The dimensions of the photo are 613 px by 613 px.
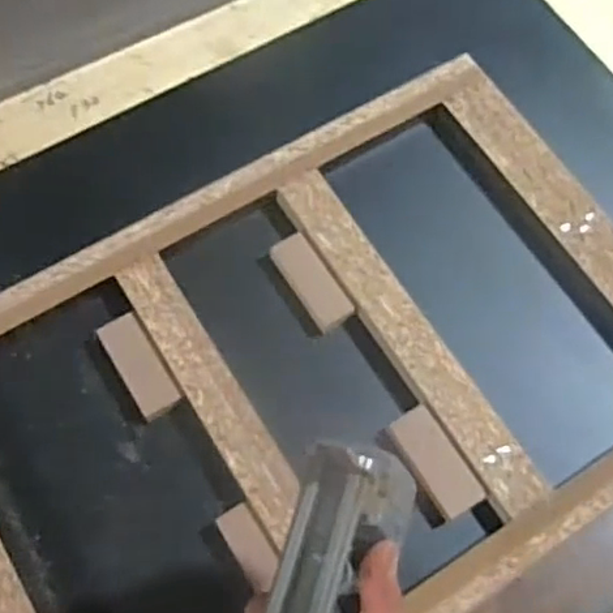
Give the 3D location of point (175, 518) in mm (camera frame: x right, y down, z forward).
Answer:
(-94, 153, 537)

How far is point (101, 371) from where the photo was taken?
0.57 metres

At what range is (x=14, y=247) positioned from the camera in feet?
2.06

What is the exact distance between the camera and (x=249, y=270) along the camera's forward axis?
23.88 inches

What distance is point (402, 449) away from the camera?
54.8 centimetres

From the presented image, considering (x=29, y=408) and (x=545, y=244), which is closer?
(x=29, y=408)

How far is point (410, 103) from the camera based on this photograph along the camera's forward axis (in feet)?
2.16

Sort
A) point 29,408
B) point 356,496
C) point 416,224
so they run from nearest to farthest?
1. point 356,496
2. point 29,408
3. point 416,224

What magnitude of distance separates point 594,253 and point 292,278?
242 mm

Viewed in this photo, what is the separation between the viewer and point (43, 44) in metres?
0.72

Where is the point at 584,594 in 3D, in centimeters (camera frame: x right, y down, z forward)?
(19.3, 19.9, 51.2)

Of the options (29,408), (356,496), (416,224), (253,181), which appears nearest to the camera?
(356,496)

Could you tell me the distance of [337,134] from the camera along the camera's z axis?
25.05 inches

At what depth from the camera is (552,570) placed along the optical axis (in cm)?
50.7

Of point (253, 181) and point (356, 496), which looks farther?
point (253, 181)

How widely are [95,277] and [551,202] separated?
36.9 centimetres

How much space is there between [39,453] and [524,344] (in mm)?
398

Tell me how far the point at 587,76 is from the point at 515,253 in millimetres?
193

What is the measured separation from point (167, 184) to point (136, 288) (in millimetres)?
152

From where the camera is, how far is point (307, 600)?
0.30 metres

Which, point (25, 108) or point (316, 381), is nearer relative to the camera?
point (316, 381)

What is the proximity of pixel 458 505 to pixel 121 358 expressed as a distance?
26.9cm

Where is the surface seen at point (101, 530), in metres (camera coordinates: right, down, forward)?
(-0.146, 0.160, 0.532)
